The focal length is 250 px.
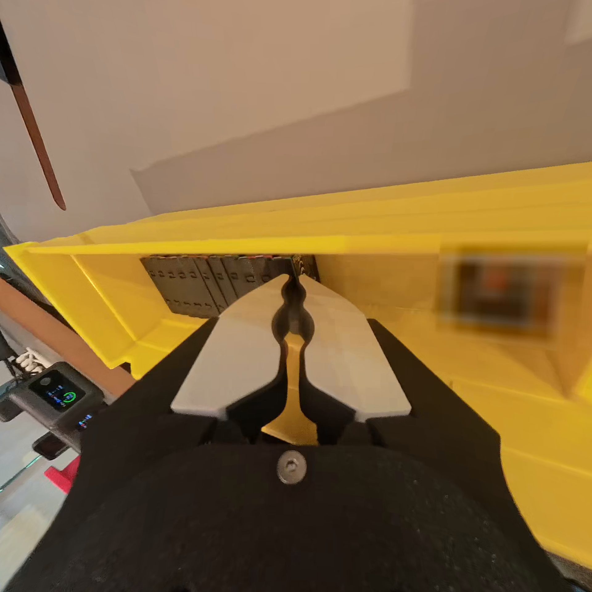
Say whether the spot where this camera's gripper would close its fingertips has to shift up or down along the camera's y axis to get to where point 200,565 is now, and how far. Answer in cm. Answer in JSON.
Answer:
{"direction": "down", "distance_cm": 5.0}

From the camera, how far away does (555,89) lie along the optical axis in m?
0.092

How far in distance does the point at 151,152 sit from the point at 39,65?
10.8cm

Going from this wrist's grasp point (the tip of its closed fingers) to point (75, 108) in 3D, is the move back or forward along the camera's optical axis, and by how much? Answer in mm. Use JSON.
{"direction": "forward", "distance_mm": 56}

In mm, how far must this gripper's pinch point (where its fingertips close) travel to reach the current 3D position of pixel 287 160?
73

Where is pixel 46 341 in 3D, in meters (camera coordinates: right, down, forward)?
(-0.336, 0.062, 0.334)

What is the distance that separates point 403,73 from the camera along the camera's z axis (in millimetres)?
107

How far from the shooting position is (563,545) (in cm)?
7.6

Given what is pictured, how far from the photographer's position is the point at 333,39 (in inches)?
4.35

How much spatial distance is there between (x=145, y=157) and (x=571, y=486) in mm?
297

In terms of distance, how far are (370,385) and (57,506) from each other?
395.0 centimetres

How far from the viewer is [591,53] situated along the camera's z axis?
8.4cm

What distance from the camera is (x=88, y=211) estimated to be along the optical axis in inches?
10.87

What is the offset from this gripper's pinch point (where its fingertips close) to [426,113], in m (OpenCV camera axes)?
(0.059, -0.072, -0.033)

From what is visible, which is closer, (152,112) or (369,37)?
(369,37)

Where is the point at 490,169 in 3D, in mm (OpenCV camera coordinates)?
(88, -57, 112)

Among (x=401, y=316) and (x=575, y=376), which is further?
(x=401, y=316)

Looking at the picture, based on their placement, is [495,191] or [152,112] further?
[152,112]

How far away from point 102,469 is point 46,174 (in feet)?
1.187

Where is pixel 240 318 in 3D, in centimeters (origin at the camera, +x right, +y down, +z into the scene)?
(-2.1, 0.8, 9.4)

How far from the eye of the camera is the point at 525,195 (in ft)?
0.230

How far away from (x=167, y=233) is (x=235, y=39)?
0.111 m

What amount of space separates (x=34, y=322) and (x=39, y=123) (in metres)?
0.260

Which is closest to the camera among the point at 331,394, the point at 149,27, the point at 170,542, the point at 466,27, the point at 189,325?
the point at 170,542

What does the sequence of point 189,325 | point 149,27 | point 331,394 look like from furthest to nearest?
point 189,325, point 149,27, point 331,394

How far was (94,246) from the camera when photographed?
0.108 meters

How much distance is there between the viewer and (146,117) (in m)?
0.175
